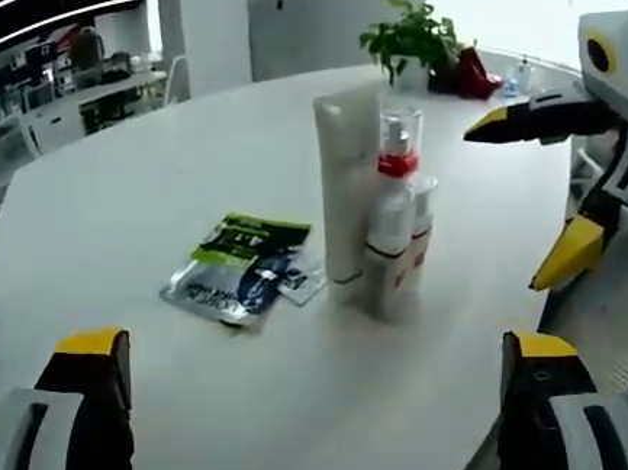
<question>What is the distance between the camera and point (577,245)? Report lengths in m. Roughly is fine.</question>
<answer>0.11 metres</answer>
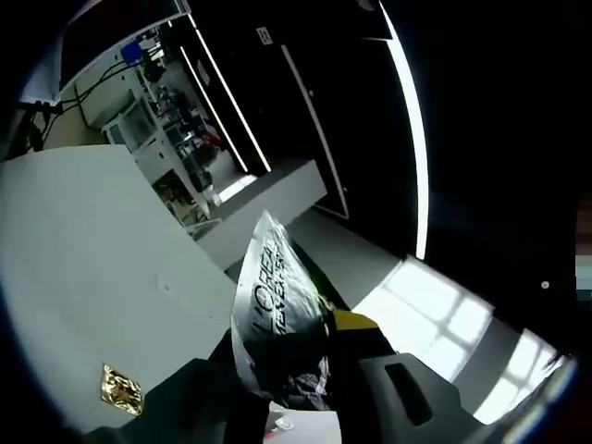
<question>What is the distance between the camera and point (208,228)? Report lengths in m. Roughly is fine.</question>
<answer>2.66 metres</answer>
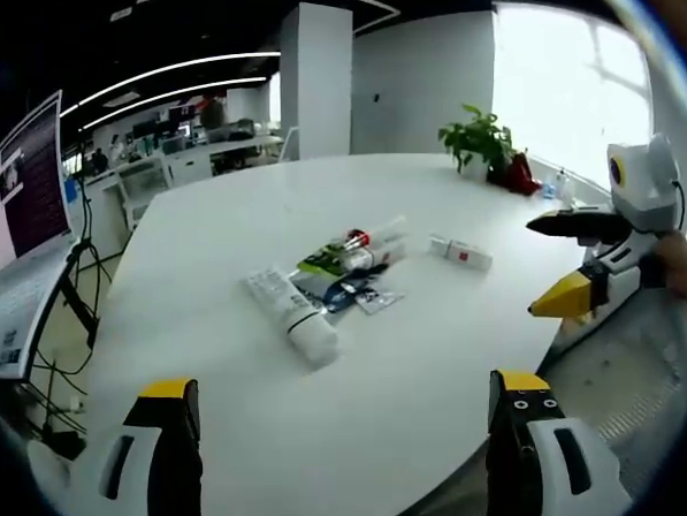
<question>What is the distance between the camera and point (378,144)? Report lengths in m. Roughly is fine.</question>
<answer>3.29 metres</answer>
